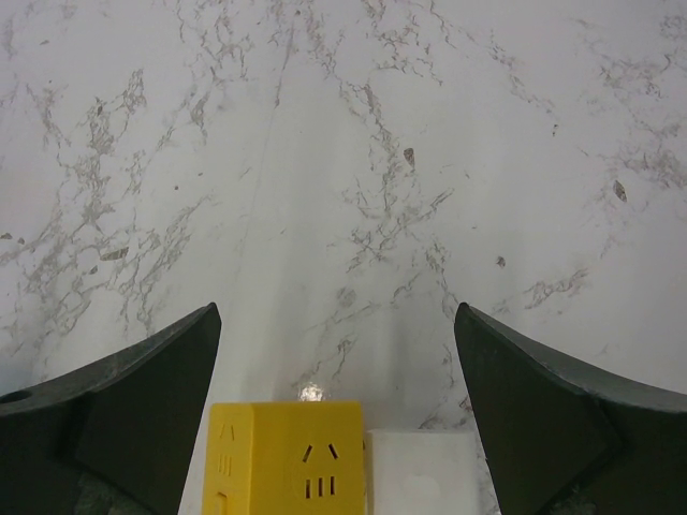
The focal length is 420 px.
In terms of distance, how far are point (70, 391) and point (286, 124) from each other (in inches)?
10.98

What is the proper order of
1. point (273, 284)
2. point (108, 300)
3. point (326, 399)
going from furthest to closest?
point (108, 300)
point (273, 284)
point (326, 399)

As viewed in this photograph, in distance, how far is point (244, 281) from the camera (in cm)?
29.2

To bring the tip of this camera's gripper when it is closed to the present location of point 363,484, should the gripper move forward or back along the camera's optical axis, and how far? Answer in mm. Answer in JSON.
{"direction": "forward", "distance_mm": 48}

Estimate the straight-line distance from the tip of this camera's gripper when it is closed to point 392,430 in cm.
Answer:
10.5

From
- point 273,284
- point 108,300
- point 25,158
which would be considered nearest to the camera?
point 273,284

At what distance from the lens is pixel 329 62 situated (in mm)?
334

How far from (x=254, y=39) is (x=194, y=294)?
230 millimetres

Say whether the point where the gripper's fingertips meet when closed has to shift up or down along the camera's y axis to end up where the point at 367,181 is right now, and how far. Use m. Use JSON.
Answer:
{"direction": "up", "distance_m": 0.074}

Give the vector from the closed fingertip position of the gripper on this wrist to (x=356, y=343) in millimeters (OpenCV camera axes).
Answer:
(11, 32, 109)

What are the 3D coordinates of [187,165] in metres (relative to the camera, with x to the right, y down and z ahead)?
(-0.125, -0.075, 0.340)

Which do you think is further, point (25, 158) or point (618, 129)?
point (25, 158)

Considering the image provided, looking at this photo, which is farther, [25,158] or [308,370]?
[25,158]

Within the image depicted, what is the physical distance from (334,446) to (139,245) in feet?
0.74

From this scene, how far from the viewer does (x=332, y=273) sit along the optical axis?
0.28m

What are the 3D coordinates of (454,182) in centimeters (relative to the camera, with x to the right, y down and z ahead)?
(7.4, -4.9, 27.4)

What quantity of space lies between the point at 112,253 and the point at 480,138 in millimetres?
290

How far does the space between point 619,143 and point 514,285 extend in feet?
0.36

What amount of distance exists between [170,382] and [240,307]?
0.18m

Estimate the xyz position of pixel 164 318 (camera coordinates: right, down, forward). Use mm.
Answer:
(-127, 43, 300)

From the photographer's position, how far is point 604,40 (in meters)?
0.28

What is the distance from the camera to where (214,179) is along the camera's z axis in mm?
328

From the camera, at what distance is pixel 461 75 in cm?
29.8

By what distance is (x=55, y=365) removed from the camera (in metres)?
0.31

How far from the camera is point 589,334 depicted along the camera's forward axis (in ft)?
0.74

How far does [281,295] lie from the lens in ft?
0.92
